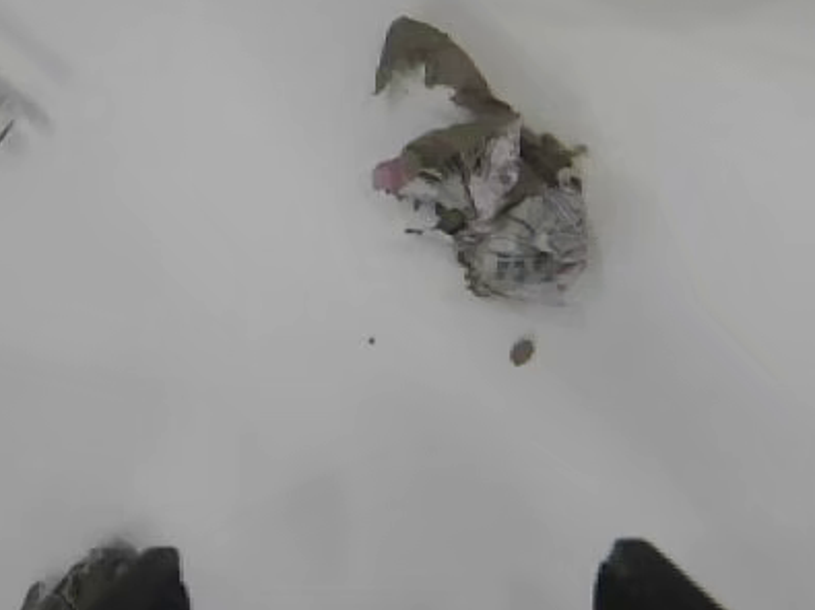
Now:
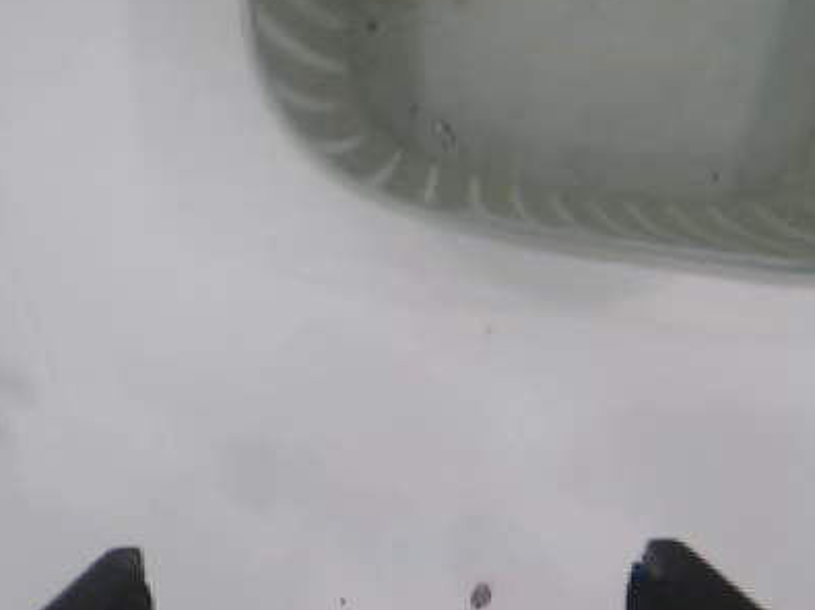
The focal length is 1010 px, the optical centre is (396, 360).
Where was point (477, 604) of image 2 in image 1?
[518, 360]
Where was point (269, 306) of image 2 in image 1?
[331, 2]
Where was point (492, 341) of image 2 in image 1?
[568, 62]
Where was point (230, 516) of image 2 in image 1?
[263, 231]
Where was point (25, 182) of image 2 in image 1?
out of view
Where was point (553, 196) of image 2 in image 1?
out of view
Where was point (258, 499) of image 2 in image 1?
[296, 216]
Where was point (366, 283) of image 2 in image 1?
out of view
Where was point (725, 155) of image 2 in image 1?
out of view
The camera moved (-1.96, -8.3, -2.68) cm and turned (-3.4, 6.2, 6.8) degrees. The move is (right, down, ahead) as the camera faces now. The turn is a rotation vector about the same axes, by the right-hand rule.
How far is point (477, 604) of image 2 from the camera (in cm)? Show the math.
Match in image 1: (518, 360)
Lens distortion: small
Corrected for the turn = (518, 360) rotated by (3.4, -6.2, -6.8) degrees = (404, 292)
Disparity in y = 292 − 604 = -312 px
Pixels from centre = 292 − 360 = -68 px
Depth = (focal length × move down − pixels from centre × move ahead) ÷ disparity = (1010 × (-8.3) − (-68) × (-2.68)) ÷ (-312) = (-8383 − 182.24) ÷ (-312) = -8565.24 ÷ (-312) = 27.5 cm
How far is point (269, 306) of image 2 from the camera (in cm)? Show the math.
Match in image 1: (331, 2)
Lens distortion: small
Corrected for the turn = (331, 2) rotated by (3.4, -6.2, -6.8) degrees = (170, -56)
Disparity in y = -56 − 306 = -362 px
Pixels from centre = -56 − 360 = -416 px
Depth = (focal length × move down − pixels from centre × move ahead) ÷ disparity = (1010 × (-8.3) − (-416) × (-2.68)) ÷ (-362) = (-8383 − 1114.88) ÷ (-362) = -9497.88 ÷ (-362) = 26.2 cm
